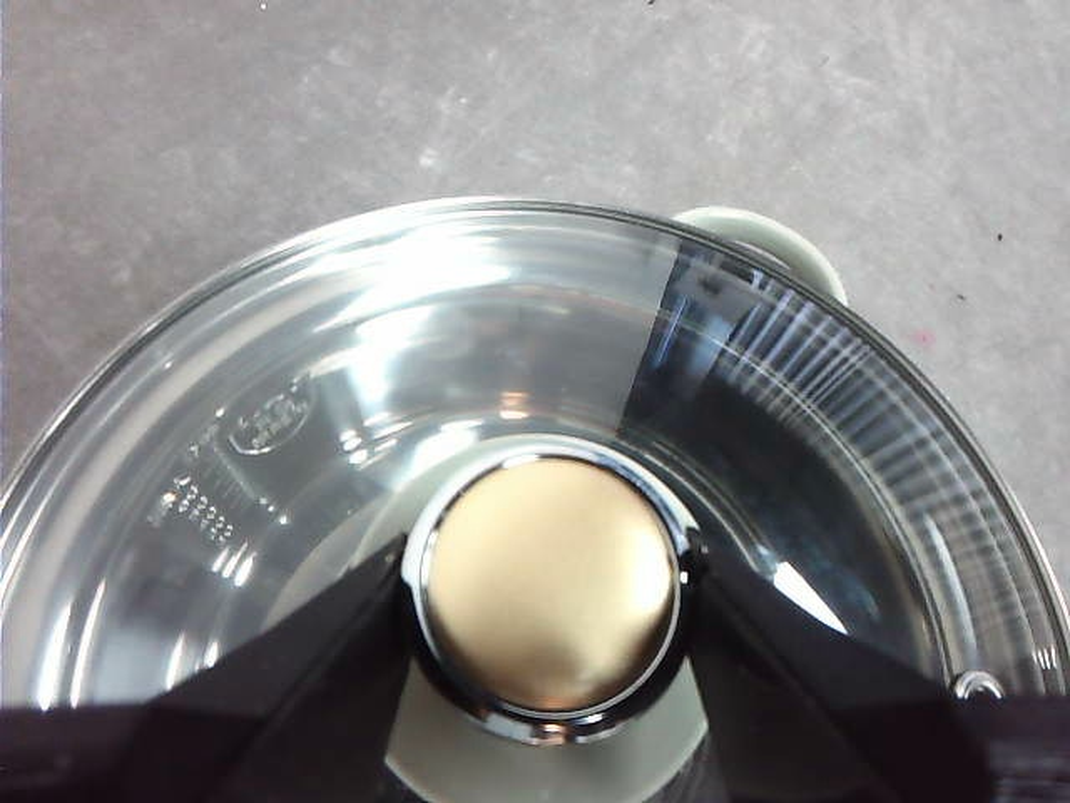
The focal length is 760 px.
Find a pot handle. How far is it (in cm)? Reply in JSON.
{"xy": [744, 226], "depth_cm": 25.2}
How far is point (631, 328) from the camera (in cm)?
23.3
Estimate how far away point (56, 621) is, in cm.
16.8
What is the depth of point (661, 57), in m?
0.452
